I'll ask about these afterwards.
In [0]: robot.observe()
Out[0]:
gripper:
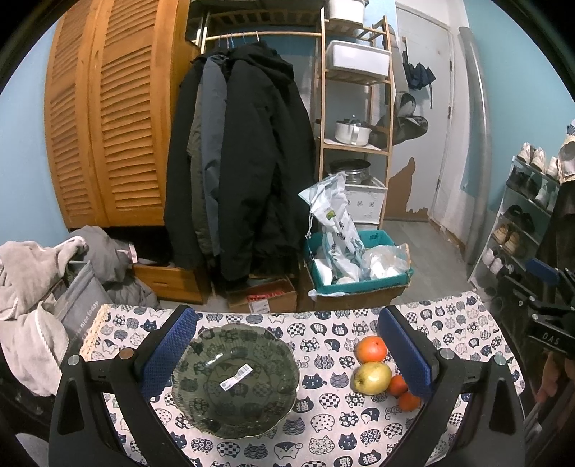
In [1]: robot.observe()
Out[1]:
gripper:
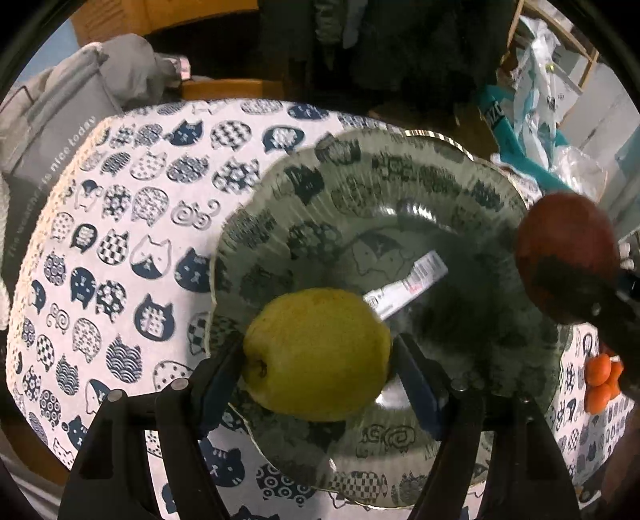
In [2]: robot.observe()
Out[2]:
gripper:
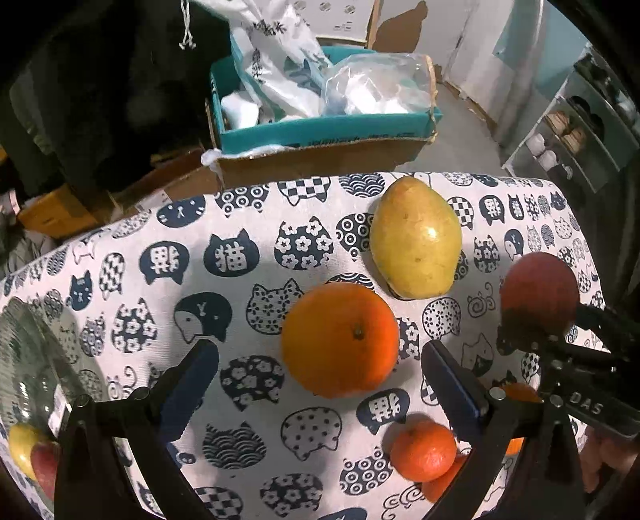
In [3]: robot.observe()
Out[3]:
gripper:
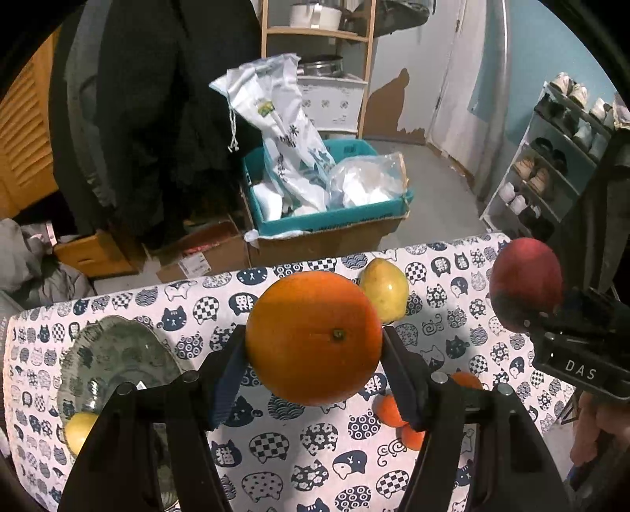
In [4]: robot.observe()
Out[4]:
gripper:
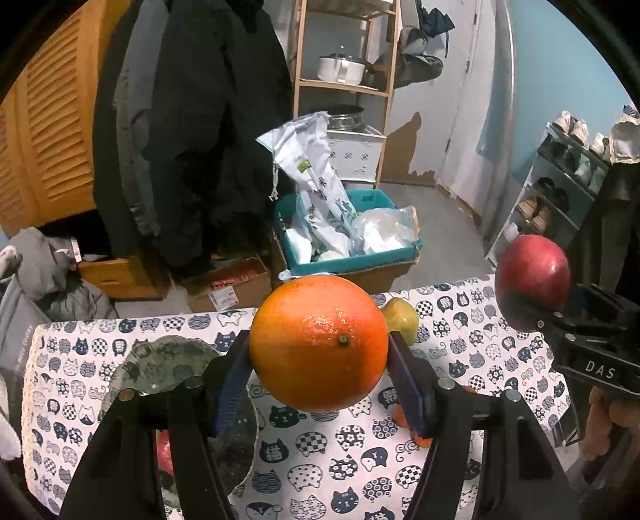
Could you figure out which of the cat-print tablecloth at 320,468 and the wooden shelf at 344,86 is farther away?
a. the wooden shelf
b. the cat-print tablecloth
a.
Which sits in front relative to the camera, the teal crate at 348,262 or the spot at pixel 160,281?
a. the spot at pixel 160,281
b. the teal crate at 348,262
b.
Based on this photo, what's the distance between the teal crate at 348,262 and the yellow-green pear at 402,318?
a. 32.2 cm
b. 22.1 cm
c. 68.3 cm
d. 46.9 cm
b.
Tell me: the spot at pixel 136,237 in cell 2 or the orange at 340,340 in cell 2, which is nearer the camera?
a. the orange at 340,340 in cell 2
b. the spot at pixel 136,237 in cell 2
a.
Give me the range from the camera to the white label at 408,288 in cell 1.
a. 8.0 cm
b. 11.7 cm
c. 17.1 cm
c.
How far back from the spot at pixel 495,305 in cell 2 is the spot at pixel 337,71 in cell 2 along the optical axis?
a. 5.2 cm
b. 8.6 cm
b.
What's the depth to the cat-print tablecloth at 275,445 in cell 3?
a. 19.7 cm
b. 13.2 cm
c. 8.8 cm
a.
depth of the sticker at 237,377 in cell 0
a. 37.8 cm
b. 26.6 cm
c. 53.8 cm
a.
